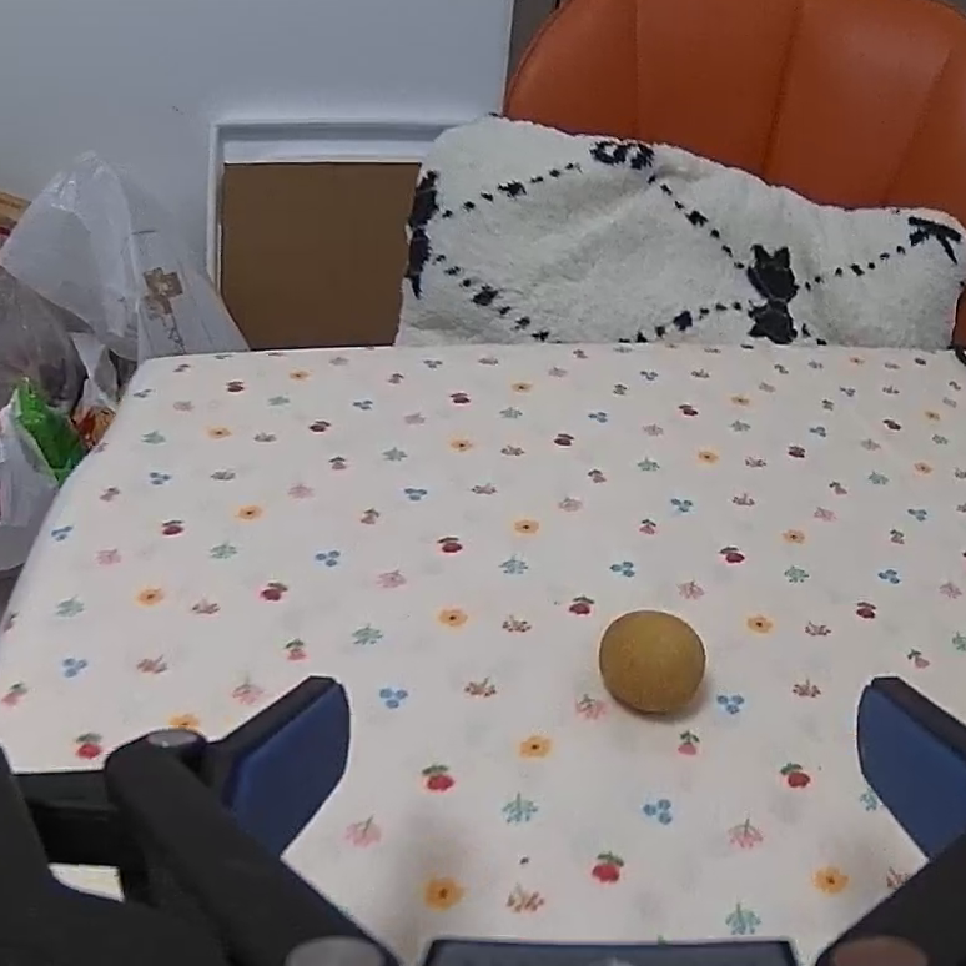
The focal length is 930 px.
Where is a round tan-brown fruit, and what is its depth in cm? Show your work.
Pixel: (653, 662)
Endpoints: (652, 609), (652, 719)
Apparent size = 719 - 609 = 110 px
Physical size ≈ 2.8 cm
Distance = focal length × physical size / apparent size = 930 × 2.8 / 110 = 23.7 cm
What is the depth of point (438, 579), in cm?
27.0
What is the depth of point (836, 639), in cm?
26.9
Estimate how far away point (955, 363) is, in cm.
44.1
